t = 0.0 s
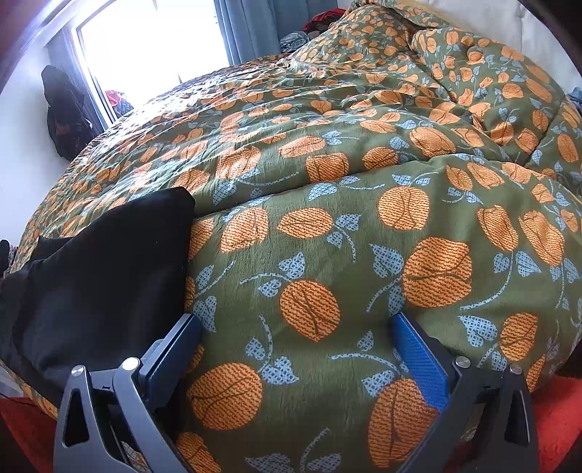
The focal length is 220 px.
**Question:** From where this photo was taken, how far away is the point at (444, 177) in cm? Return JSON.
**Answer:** {"answer_cm": 12.7}

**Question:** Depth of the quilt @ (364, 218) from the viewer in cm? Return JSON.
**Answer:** {"answer_cm": 12.1}

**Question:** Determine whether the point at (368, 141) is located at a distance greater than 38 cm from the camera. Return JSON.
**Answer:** {"answer": false}

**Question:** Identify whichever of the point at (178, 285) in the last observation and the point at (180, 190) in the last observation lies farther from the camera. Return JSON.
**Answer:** {"answer": "point at (180, 190) in the last observation"}

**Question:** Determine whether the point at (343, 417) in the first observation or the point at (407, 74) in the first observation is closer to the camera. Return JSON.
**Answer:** {"answer": "point at (343, 417) in the first observation"}

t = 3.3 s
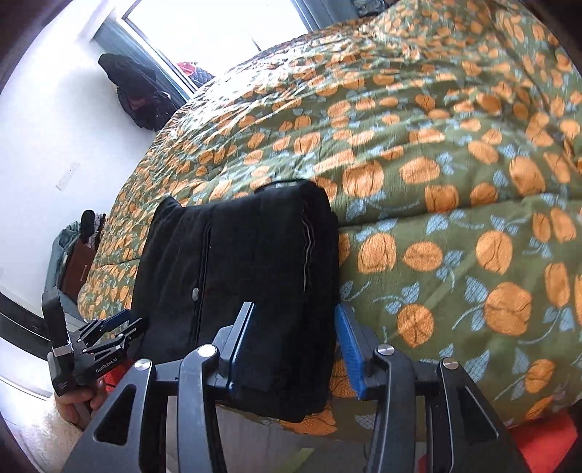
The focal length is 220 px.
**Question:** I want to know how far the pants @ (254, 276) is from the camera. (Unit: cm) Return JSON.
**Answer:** {"answer_cm": 15.1}

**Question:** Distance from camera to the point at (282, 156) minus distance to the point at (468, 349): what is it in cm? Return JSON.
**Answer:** {"answer_cm": 22.0}

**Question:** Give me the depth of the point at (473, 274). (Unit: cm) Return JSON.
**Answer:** {"answer_cm": 12.3}

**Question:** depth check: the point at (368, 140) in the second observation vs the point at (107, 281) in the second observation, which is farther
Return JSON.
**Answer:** {"answer": "point at (107, 281) in the second observation"}

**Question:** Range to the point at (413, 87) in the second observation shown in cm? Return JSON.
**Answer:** {"answer_cm": 25.9}

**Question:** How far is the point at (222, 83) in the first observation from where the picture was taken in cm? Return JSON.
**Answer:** {"answer_cm": 62.0}

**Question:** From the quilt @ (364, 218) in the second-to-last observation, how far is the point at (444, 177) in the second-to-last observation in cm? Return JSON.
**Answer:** {"answer_cm": 7.5}

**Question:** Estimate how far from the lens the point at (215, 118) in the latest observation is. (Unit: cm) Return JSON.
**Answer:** {"answer_cm": 58.6}

